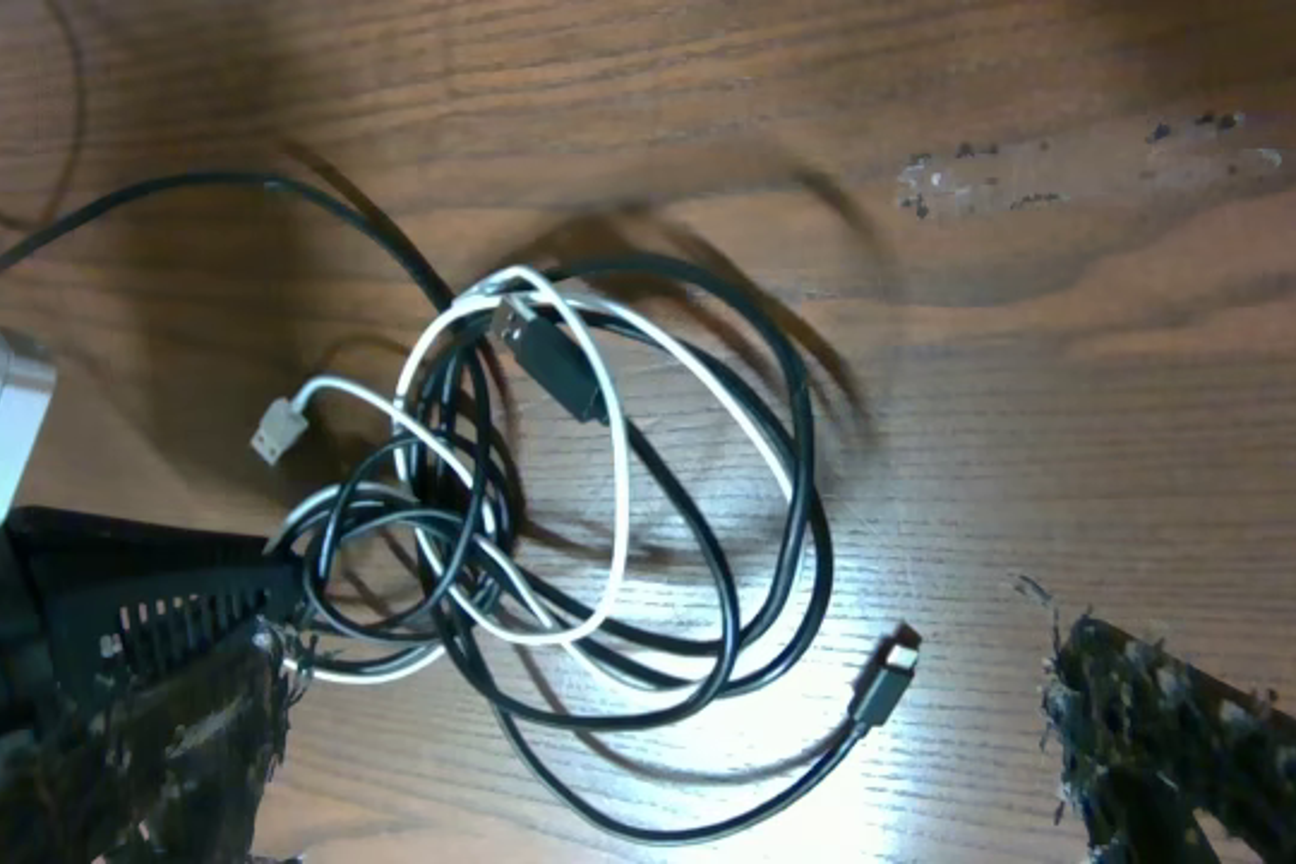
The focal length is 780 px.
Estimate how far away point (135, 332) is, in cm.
29.4
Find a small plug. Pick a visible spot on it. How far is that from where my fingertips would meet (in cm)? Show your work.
Where the fingertips would meet: at (639, 715), depth ≈ 9.5 cm
Small plug: at (891, 670), depth ≈ 22.6 cm
Forward = object depth − fingertip depth = 22.6 − 9.5 = 13.1 cm
Right of the fingertips ≈ 7.3 cm
Down from the fingertips ≈ 3.6 cm
Distance = √(forward² + right² + down²) = √(13.1² + 7.3² + 3.6²) = 15.4 cm
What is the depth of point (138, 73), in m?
0.266
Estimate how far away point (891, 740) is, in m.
0.234
